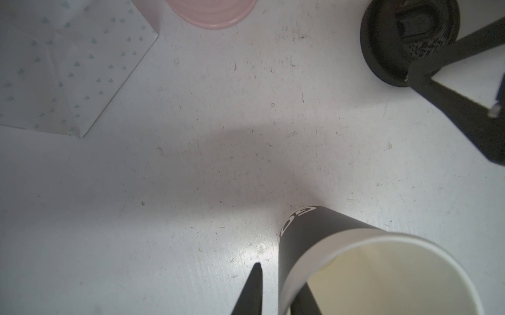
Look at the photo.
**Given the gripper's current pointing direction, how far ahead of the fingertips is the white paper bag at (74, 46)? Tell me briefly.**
The white paper bag at (74, 46) is 77 millimetres ahead.

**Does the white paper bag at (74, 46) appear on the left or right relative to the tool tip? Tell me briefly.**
Left for the white paper bag at (74, 46).

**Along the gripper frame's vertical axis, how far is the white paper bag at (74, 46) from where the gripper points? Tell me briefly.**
104 millimetres up in the wrist view.

